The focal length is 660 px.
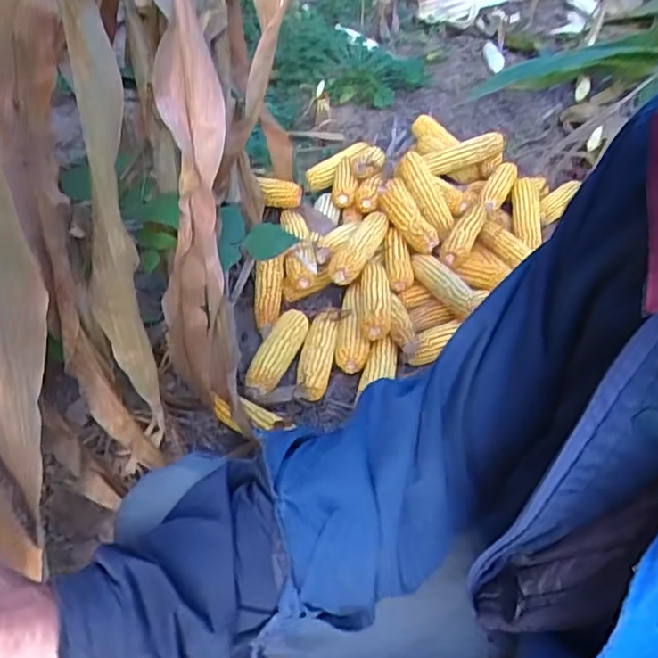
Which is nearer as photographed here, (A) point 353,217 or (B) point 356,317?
(B) point 356,317

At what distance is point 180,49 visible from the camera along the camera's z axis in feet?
2.53

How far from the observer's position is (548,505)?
0.853ft

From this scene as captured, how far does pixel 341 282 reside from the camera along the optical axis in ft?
4.22

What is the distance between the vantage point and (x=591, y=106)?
1820mm

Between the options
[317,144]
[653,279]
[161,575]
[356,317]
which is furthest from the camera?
[317,144]

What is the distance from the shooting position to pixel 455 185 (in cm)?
151.2

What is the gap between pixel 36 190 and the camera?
0.62 meters

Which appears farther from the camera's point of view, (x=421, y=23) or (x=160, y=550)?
(x=421, y=23)

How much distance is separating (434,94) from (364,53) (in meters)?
0.31

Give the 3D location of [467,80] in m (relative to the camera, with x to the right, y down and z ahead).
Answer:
(0.437, -0.782, 2.067)

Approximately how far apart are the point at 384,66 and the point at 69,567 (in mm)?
1673

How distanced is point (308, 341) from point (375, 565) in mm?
830

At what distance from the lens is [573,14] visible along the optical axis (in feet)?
7.87

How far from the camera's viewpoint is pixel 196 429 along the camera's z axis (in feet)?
3.46

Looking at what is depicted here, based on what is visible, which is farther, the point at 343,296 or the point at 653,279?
the point at 343,296

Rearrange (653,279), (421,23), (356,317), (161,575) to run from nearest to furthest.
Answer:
(653,279) → (161,575) → (356,317) → (421,23)

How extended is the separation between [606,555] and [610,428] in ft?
0.18

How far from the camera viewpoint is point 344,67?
2.00 metres

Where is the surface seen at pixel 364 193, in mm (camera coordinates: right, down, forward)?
(77, -298, 1438)

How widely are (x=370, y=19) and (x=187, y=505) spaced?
227.4 centimetres

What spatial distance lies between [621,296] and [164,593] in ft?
0.89

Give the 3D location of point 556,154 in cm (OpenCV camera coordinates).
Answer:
(48.9, -37.5, 140.9)
